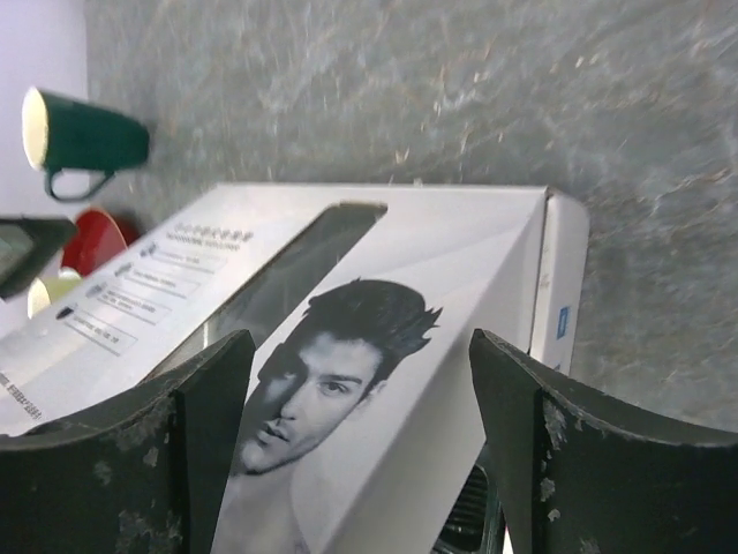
Checking: how far is the point at (713, 351) from my camera right now, in centimetres? -> The distance between the lens and the point at (713, 351) is 21.0 cm.
does the point at (602, 483) exceed 5 cm in distance from the camera
Reply YES or NO. -> YES
Give me the range from the camera to the point at (702, 337). (in centimetres) -> The camera's distance to the point at (702, 337) comes out to 21.3 cm.
Guess how far the point at (238, 204) is from the lens. (in centimetres) -> From the lens, the point at (238, 204) is about 30.6 cm away.
In three-dimensional space, how far apart are the point at (238, 204) and the point at (678, 217), in centimetres? -> The real-world distance between the point at (238, 204) and the point at (678, 217) is approximately 25.6 cm.
camera distance: the point at (328, 382) less than the point at (678, 217)? Reply YES or NO. -> YES
the depth at the point at (305, 24), in centimetres? -> The distance from the camera to the point at (305, 24) is 37.4 cm.
